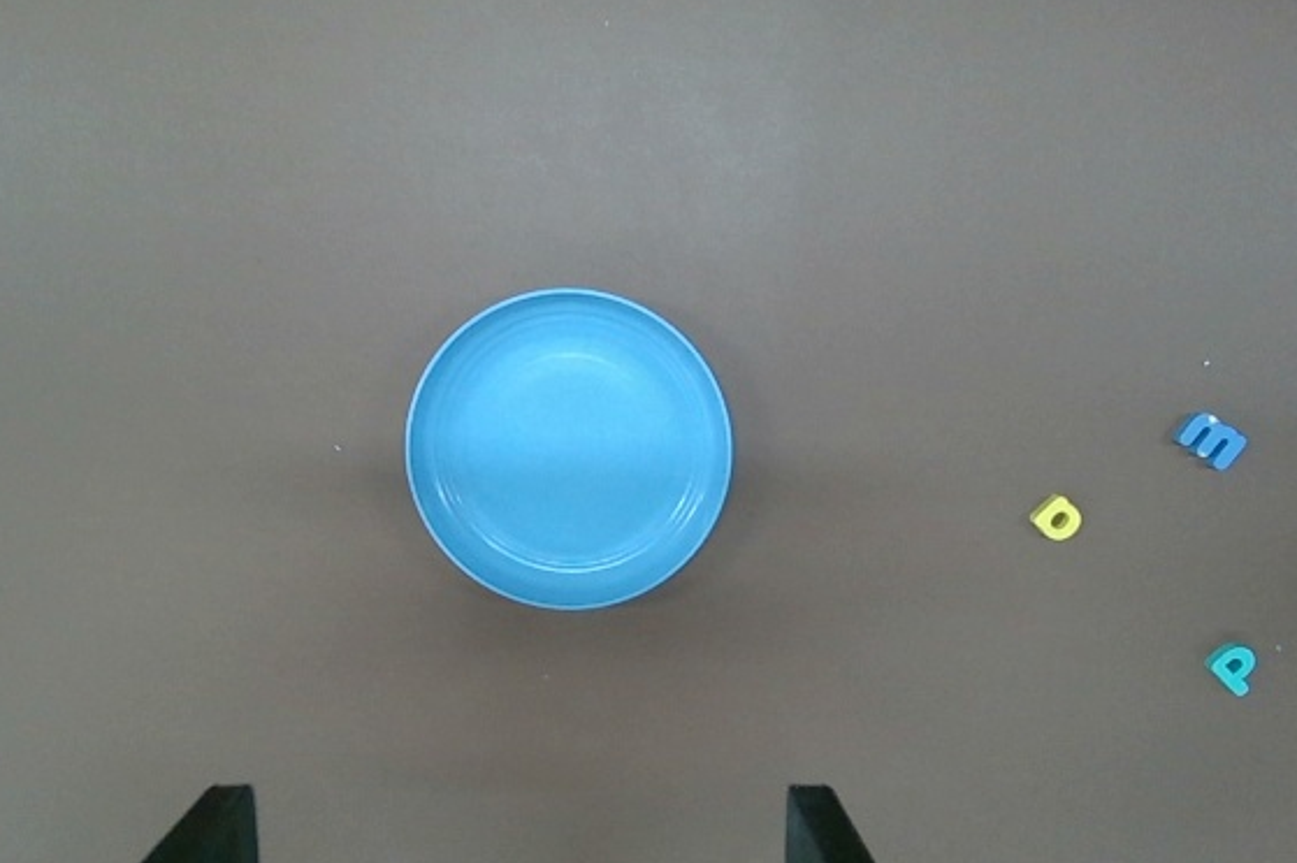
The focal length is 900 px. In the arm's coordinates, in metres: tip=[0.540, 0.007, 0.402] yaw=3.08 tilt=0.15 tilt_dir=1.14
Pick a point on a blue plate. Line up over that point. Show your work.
Blue plate: at (569, 437)
Where the gripper would land: (600, 415)
Gap right in the image ≈ -0.018 m
Gap up in the image ≈ -0.013 m
Image right, in the arm's axes = (cos(yaw), sin(yaw)) = (cos(3.08), sin(3.08)) = (-0.998, 0.062)
Image up, in the arm's axes = (-sin(yaw), cos(yaw)) = (-0.062, -0.998)
Move = gap right × image right + gap up × image up = -0.018 × (-0.998, 0.062) + (-0.013) × (-0.062, -0.998) = (0.019, 0.012) m
New position = tip + move = (0.540, 0.007) + (0.019, 0.012) = (0.559, 0.019) m
Distance to move = √(0.019² + 0.012²) = 0.022 m
Lined up already (within 0.02 m)? 0.022 ≥ 0.02, so no
